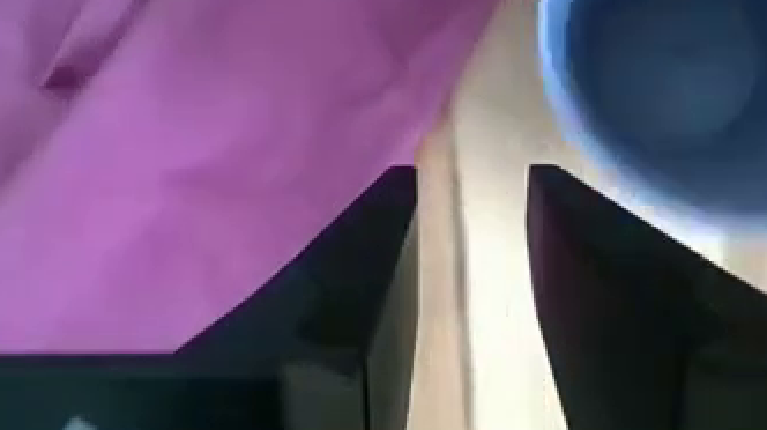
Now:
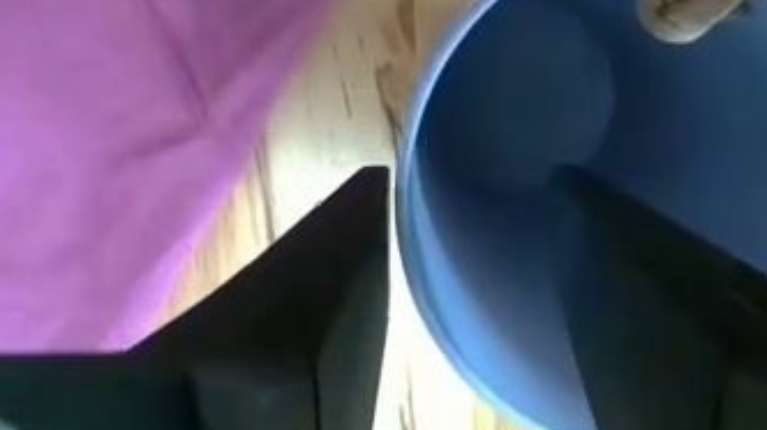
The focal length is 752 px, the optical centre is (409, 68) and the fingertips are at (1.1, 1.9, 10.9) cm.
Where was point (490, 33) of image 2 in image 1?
out of view
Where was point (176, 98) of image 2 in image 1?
[380, 62]
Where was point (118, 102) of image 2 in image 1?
[338, 66]
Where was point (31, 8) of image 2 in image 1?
out of view
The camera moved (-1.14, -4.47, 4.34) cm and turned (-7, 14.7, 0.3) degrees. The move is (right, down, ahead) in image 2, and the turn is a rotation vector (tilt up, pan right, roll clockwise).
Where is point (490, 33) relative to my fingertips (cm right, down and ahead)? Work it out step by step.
Match in image 1: out of view, so can't triangulate
Depth by eye ≈ 19.1 cm
Right of the camera = (x − centre x) × depth / focal length = (490 − 409) × 19.1 / 752 = 2.1 cm
Down from the camera = (y − centre y) × depth / focal length = (33 − 68) × 19.1 / 752 = -0.9 cm
From the fingertips = (right, down, depth) − fingertips = (2.1, -0.9, 19.1) − (1.1, 1.9, 10.9) = (1.0, -2.8, 8.2) cm
Between the fingers? no
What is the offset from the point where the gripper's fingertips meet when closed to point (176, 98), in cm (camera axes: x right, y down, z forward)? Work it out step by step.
Match in image 1: (380, 62)
Lens distortion: small
Without the rotation = (380, 62) rotated by (7, -14.7, -0.3) degrees = (179, -33)
Disparity in y = -33 − 98 = -131 px
Pixels from centre = -33 − 68 = -101 px
Depth = (focal length × move down − pixels from centre × move ahead) / disparity = (752 × (-4.47) − (-101) × 4.34) / (-131) = (-3361.44 − (-438.34)) / (-131) = -2923.1 / (-131) = 22.3 cm
Right of the camera = (x − centre x) × depth / focal length = (176 − 409) × 22.3 / 752 = -6.9 cm
Down from the camera = (y − centre y) × depth / focal length = (98 − 68) × 22.3 / 752 = 0.9 cm
From the fingertips = (right, down, depth) − fingertips = (-6.9, 0.9, 22.3) − (1.1, 1.9, 10.9) = (-8.0, -1.0, 11.4) cm
Between the fingers? no
